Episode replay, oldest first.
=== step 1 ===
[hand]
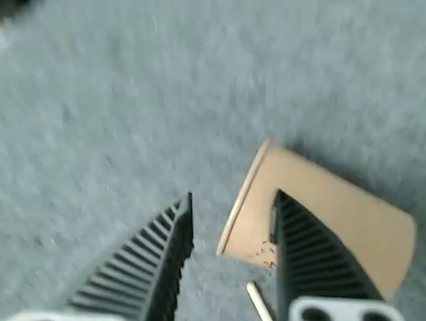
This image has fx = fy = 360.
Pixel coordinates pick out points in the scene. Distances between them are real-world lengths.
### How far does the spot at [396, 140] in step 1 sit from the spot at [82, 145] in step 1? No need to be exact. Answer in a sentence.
The distance from the spot at [82, 145] in step 1 to the spot at [396, 140] in step 1 is 220 mm.

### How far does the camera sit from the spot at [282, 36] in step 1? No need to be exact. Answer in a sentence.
The distance from the camera to the spot at [282, 36] in step 1 is 254 mm.

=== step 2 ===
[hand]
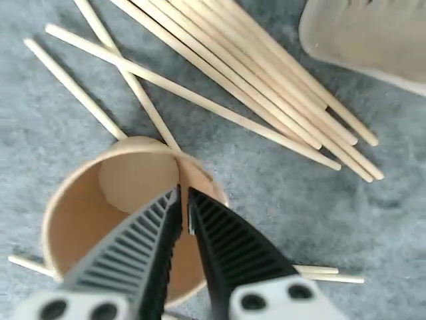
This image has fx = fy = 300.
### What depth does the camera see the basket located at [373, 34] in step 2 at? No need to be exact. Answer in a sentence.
Along the camera's viewing axis, the basket located at [373, 34] in step 2 is 177 mm out.

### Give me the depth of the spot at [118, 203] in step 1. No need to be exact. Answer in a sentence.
Relative to the camera, the spot at [118, 203] in step 1 sits at a depth of 260 mm.

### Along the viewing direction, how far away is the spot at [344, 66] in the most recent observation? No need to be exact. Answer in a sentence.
The estimated depth of the spot at [344, 66] in the most recent observation from the camera is 184 mm.

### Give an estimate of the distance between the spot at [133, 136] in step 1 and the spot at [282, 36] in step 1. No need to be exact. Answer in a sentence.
The direct distance between the spot at [133, 136] in step 1 and the spot at [282, 36] in step 1 works out to 129 mm.

